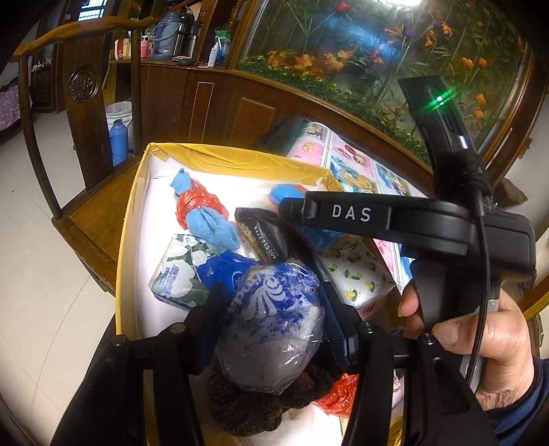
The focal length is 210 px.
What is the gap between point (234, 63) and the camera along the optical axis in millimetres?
978

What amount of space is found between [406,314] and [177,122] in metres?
1.477

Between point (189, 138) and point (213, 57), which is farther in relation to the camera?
point (189, 138)

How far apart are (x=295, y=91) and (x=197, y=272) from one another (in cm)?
122.0

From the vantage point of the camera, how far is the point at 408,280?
26.8cm

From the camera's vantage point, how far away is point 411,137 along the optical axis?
1.060m

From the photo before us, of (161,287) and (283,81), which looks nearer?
(161,287)

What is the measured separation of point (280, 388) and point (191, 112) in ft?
4.774

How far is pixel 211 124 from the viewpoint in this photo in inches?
49.90

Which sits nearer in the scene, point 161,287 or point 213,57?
point 161,287

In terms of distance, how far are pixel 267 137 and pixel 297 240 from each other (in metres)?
0.326

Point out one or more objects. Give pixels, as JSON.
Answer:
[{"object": "blue foam pack", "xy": [285, 194]}]

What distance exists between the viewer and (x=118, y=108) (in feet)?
3.562

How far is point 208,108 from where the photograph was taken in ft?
3.840

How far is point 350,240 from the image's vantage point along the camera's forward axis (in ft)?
0.588

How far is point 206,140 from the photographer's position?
1.362 m

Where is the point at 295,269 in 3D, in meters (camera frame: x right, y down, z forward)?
(0.011, 0.020, 0.108)

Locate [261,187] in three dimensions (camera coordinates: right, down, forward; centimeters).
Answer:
(-1.5, -5.3, 25.3)
